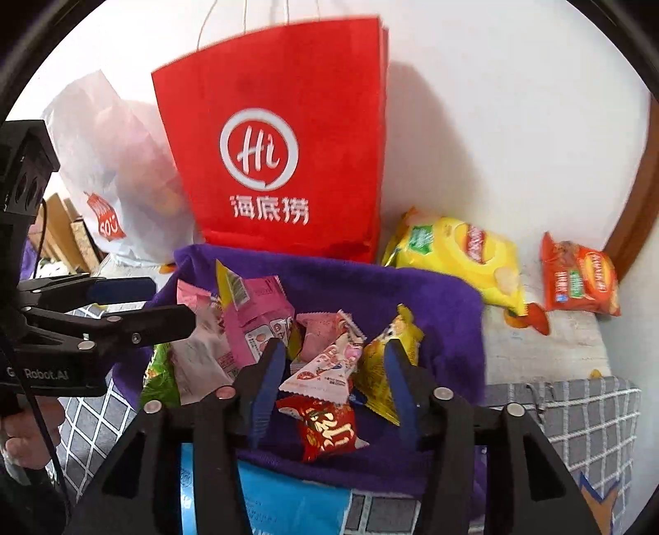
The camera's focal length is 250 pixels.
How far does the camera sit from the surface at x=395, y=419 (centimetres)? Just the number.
17.4

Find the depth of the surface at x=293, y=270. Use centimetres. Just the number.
28.1

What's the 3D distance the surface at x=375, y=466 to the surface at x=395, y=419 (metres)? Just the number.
0.042

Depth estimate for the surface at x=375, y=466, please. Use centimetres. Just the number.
15.5

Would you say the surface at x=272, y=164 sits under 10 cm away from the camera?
no

